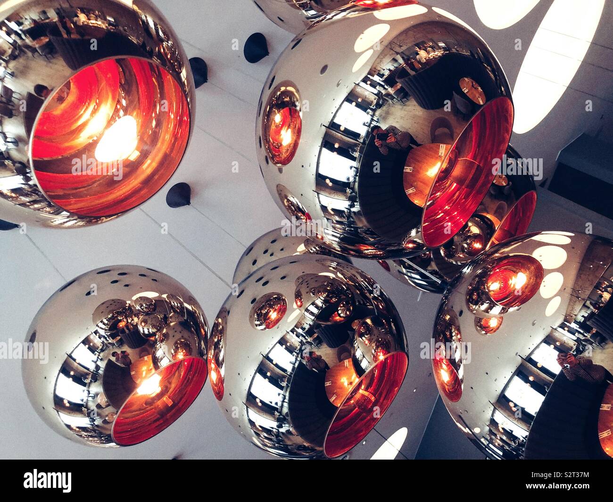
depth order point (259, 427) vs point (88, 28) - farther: point (259, 427)
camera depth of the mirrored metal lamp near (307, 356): 154 cm
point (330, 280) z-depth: 165 cm
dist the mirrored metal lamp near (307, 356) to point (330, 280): 20 cm
